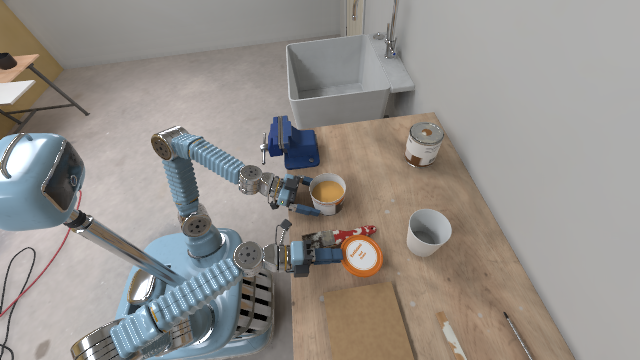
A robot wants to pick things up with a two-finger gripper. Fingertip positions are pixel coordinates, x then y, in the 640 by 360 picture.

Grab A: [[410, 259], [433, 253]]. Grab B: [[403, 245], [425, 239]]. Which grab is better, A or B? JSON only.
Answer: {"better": "B", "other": "finger_hits_object"}

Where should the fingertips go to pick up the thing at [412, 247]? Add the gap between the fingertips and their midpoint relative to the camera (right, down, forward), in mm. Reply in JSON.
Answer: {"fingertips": [[404, 237], [439, 252]], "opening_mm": 90, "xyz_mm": [261, 167, 692]}

